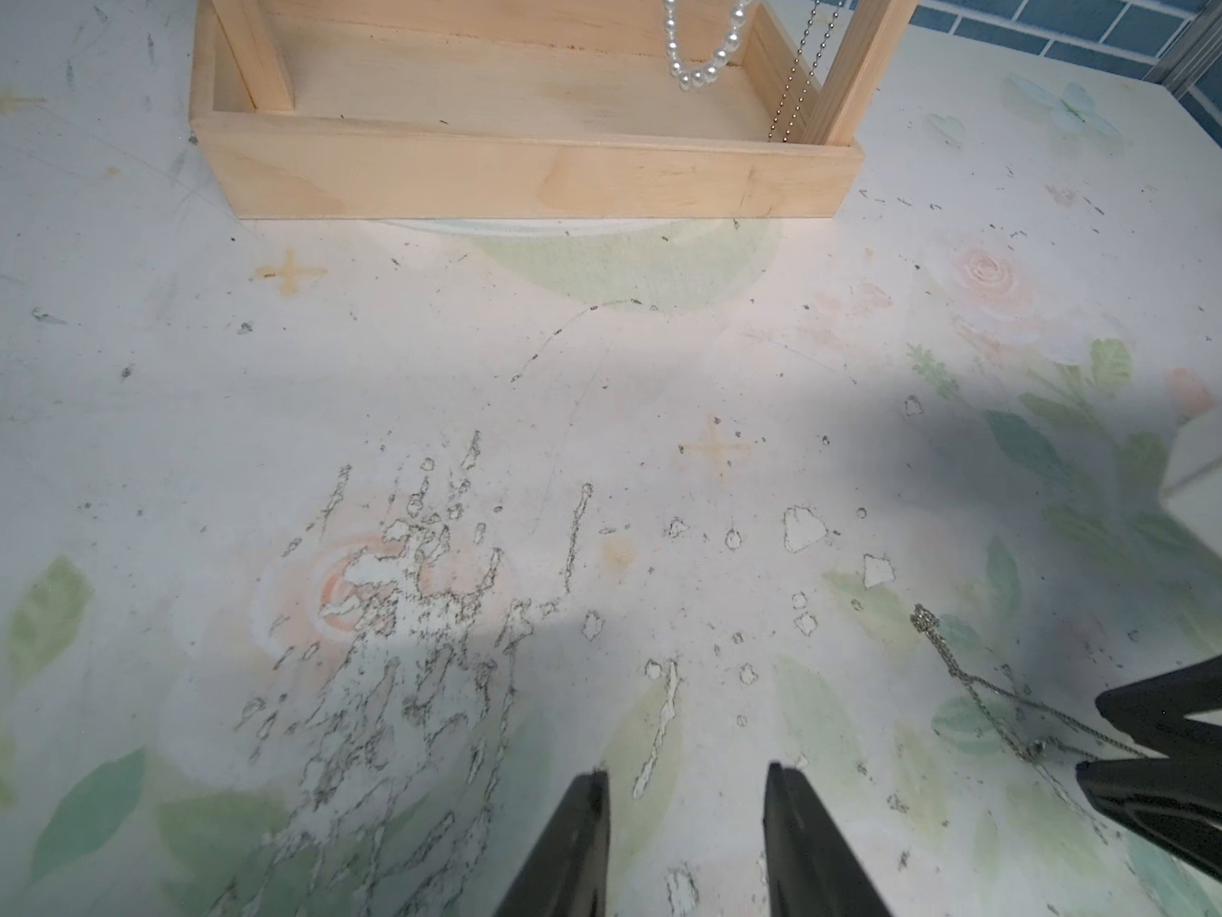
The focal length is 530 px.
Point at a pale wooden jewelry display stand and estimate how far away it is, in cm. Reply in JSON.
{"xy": [395, 92], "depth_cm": 26.8}
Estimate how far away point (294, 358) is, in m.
0.19
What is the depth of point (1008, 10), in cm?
52.6
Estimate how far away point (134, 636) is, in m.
0.15
